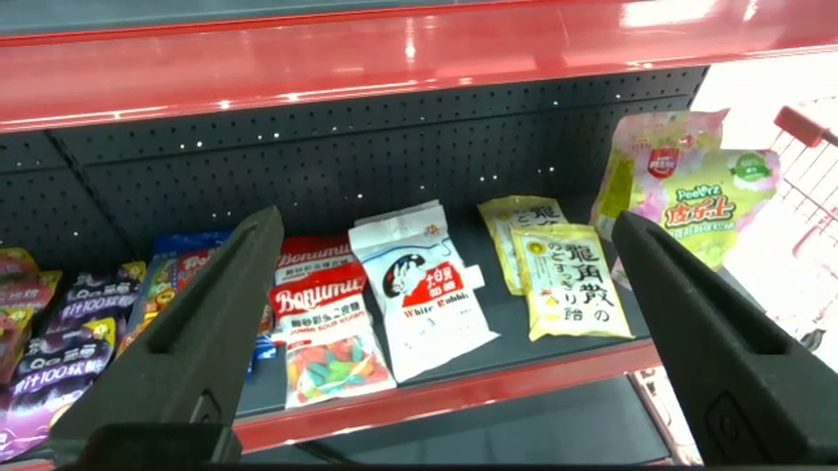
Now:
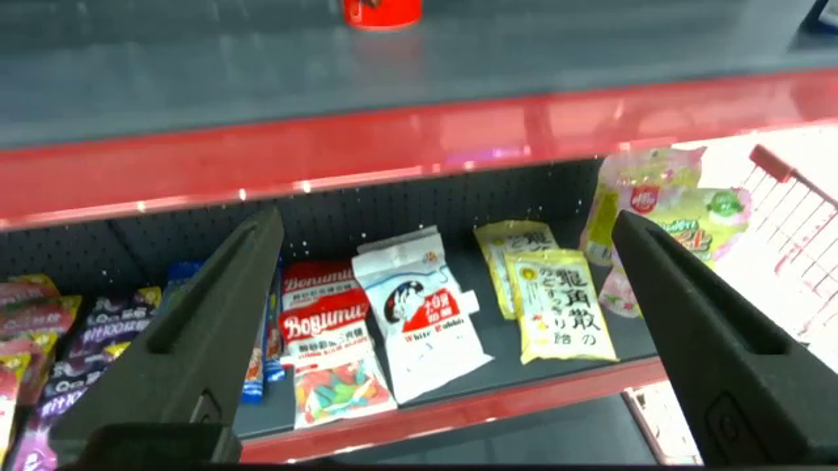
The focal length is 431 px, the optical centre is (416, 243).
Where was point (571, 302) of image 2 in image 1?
[582, 277]
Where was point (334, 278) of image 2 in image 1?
[330, 253]
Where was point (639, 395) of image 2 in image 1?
[649, 382]
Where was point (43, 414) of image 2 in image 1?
[16, 392]
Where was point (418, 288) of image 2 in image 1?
[419, 261]
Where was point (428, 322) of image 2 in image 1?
[430, 296]
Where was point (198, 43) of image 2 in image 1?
out of view
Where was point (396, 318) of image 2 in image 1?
[395, 292]
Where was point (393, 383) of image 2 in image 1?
[392, 361]
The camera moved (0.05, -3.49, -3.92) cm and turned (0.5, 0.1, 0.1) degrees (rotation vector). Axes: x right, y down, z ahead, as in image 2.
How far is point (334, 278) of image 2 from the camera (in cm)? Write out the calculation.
In image 1: (330, 253)
Lens distortion: small
Corrected for the turn = (330, 253) rotated by (-0.5, -0.1, -0.1) degrees = (329, 257)
Shift in y = 257 − 278 = -21 px
Pixels from centre = 257 − 243 = 14 px
Depth = (focal length × move down − pixels from centre × move ahead) ÷ shift = (431 × (-3.49) − 14 × (-3.92)) ÷ (-21) = (-1504.19 − (-54.88)) ÷ (-21) = -1449.31 ÷ (-21) = 69.0 cm
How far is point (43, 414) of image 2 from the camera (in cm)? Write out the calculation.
In image 1: (16, 392)
Lens distortion: small
Corrected for the turn = (16, 392) rotated by (-0.5, -0.1, -0.1) degrees = (14, 397)
Shift in x = 14 − 43 = -29 px
Pixels from centre = 14 − 416 = -402 px
Depth = (focal length × move right − pixels from centre × move ahead) ÷ shift = (431 × 0.05 − (-402) × (-3.92)) ÷ (-29) = (21.55 − 1575.84) ÷ (-29) = -1554.29 ÷ (-29) = 53.6 cm
